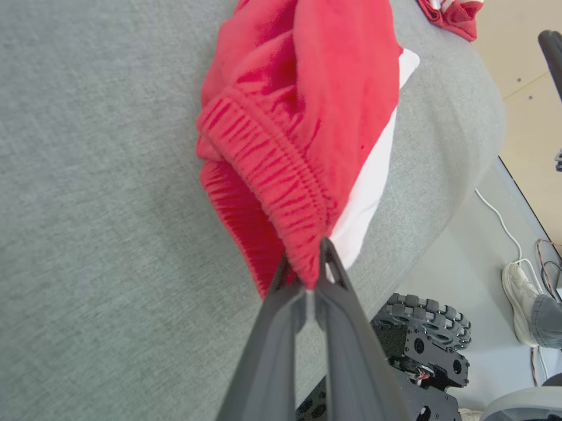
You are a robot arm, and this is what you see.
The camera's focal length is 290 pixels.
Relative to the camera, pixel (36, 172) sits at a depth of 11 centimeters.
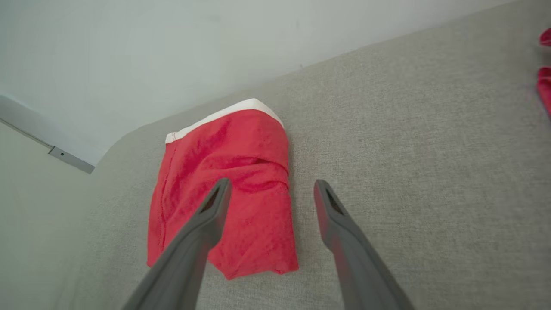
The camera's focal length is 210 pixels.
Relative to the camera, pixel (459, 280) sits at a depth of 12 centimeters.
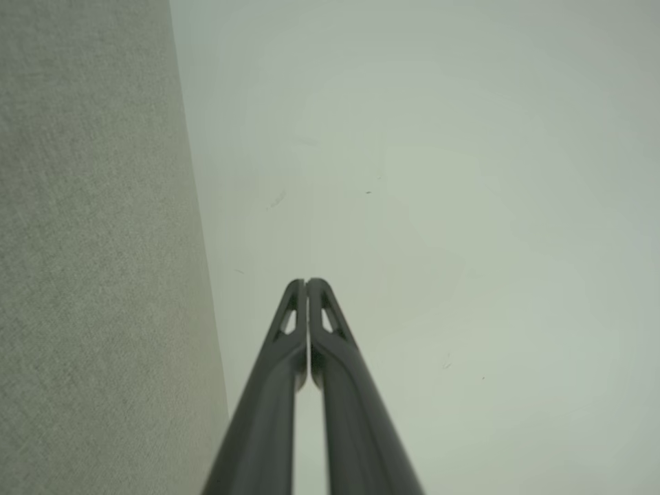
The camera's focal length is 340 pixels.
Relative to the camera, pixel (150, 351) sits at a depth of 24 centimeters.
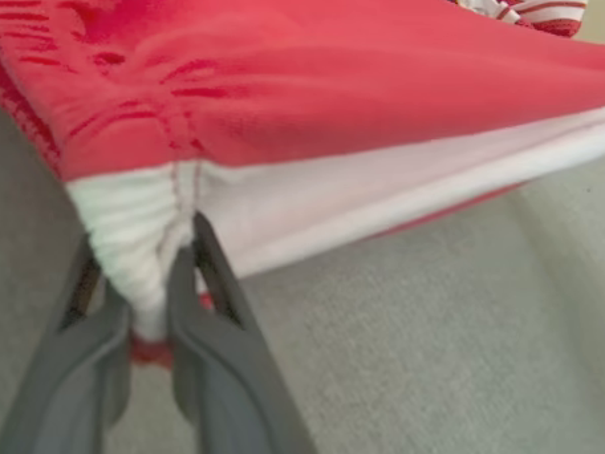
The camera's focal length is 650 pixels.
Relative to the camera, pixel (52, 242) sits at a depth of 14 centimeters.
